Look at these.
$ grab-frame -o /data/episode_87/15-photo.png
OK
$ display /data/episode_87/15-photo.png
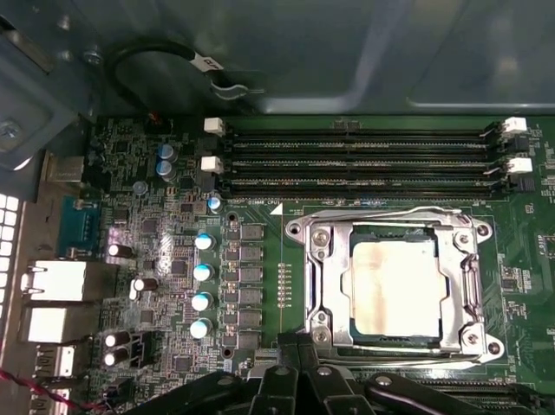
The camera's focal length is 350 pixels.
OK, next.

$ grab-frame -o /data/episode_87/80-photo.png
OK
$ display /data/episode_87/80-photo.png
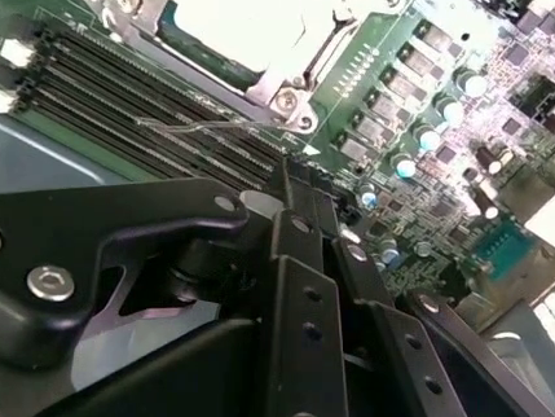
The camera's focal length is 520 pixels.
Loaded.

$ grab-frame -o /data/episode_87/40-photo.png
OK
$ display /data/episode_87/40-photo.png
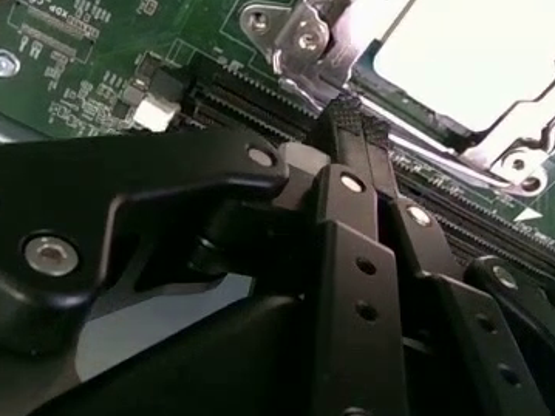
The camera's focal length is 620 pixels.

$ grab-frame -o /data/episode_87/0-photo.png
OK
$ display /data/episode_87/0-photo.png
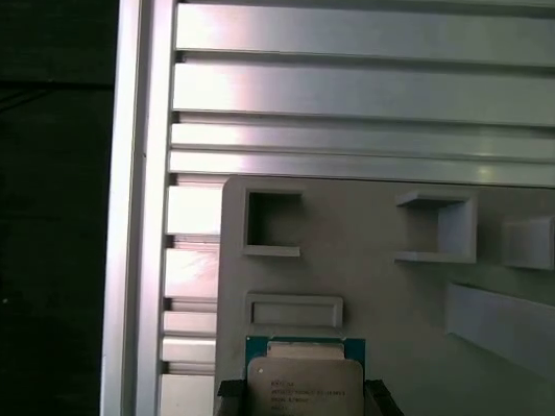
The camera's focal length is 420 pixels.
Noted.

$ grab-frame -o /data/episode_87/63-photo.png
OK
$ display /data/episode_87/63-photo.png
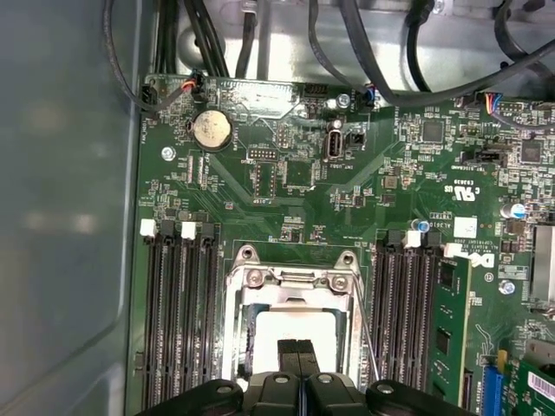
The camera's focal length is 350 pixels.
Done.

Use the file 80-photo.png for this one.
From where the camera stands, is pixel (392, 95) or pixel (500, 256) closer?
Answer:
pixel (392, 95)
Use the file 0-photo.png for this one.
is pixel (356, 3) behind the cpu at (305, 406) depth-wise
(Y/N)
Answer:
Y.
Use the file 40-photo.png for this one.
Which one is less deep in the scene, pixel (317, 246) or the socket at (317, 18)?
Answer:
pixel (317, 246)
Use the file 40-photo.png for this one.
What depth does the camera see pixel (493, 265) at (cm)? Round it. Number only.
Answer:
12
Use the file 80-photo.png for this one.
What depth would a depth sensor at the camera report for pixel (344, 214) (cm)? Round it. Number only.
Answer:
22
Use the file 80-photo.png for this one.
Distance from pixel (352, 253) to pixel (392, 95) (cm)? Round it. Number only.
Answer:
10
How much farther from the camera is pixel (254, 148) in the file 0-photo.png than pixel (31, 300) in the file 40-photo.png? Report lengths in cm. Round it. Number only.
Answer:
20
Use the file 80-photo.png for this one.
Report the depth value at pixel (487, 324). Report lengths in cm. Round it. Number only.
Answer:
23
